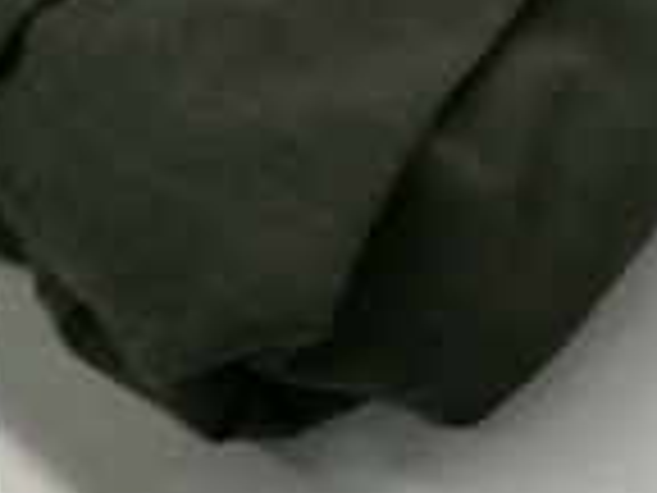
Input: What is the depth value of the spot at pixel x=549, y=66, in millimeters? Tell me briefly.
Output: Measured from the camera, the spot at pixel x=549, y=66 is 154 millimeters away.
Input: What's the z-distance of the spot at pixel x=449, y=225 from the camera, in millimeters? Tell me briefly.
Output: The depth of the spot at pixel x=449, y=225 is 135 millimeters.
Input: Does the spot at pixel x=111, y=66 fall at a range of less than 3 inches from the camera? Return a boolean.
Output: False
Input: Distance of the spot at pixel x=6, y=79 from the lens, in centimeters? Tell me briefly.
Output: From the viewpoint of this photo, the spot at pixel x=6, y=79 is 14.2 centimeters away.
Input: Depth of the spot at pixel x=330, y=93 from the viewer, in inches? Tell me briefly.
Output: In camera coordinates, the spot at pixel x=330, y=93 has a depth of 5.4 inches.
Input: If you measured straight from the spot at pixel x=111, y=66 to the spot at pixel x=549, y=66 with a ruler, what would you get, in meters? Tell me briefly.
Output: The distance from the spot at pixel x=111, y=66 to the spot at pixel x=549, y=66 is 0.066 meters.
